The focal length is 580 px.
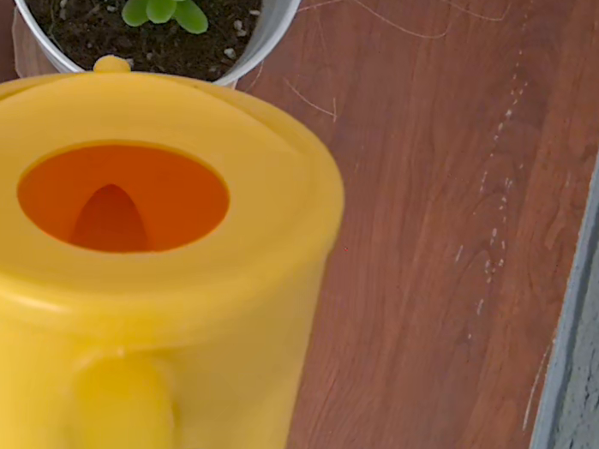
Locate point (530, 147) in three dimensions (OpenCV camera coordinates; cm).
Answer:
(14.8, -5.2, 45.6)

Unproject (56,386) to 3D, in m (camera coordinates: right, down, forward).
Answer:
(-0.035, 0.022, 0.080)

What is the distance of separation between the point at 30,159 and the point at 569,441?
0.49m

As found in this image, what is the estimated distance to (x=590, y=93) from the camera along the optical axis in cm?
47.1

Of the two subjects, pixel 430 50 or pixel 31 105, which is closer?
pixel 31 105

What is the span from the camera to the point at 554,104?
460mm

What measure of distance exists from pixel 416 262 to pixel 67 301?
14.46 inches

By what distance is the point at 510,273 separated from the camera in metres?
0.46

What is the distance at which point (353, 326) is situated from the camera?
1.355 ft

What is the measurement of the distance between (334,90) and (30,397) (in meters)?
0.34

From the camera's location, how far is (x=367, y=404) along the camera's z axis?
42.2 cm

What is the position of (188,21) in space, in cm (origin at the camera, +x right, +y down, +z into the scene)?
(-4.9, -8.3, 24.6)

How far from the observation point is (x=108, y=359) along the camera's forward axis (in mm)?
80

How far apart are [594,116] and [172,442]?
1.509 feet

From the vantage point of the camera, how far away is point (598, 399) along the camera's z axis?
1.618 ft

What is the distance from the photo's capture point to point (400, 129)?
0.41 metres

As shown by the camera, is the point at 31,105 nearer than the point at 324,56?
Yes

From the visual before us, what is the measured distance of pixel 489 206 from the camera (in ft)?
1.47

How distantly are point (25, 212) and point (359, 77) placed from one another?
335 millimetres

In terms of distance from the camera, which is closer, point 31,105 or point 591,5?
point 31,105
